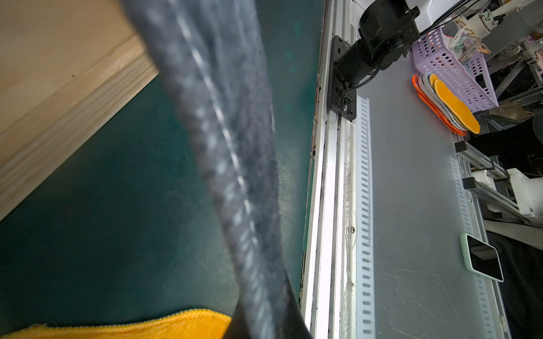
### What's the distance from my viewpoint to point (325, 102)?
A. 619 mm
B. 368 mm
B. 368 mm

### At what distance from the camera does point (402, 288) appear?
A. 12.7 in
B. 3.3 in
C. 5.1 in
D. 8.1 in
A. 12.7 in

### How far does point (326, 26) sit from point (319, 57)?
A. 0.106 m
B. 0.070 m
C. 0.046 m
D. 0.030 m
A. 0.106 m

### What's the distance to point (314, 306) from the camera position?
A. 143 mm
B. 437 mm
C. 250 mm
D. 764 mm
C. 250 mm

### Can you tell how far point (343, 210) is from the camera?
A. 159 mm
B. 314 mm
B. 314 mm

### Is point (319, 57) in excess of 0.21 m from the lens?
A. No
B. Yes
B. Yes

